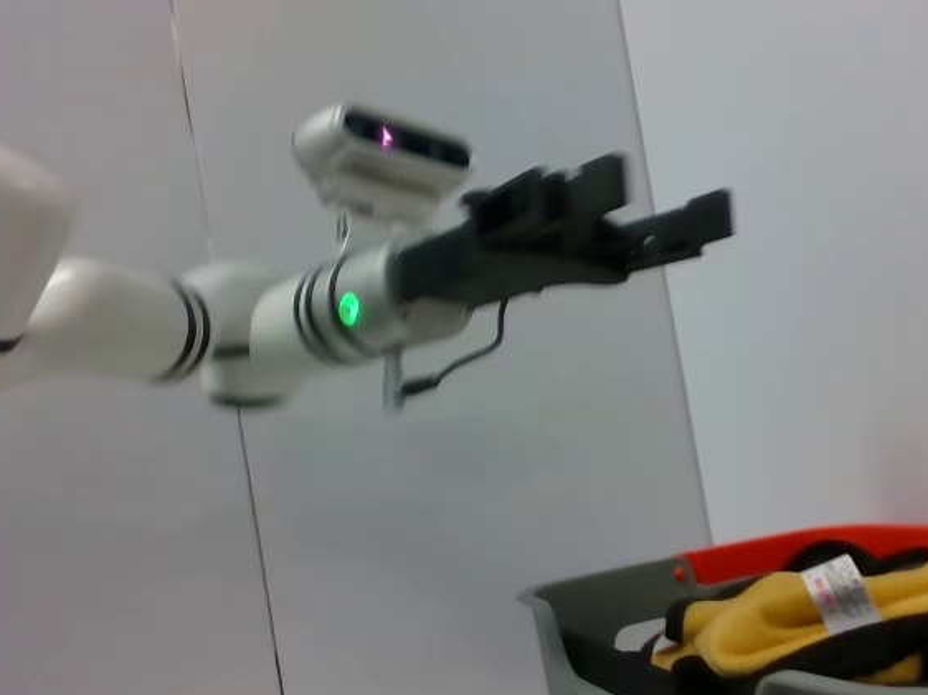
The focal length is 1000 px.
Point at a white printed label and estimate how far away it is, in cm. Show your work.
Position in the image: (839, 593)
Edge pixels: (818, 607), (864, 585)
Apparent span = sqrt((864 - 818)^2 + (607 - 585)^2) = 51 px
Real span ≈ 2.3 cm
Distance = focal length * real span / apparent span = 1000 * 2.3 / 51 = 45.1 cm
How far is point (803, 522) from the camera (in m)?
0.777
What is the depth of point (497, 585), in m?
0.835
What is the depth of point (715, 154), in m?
0.820
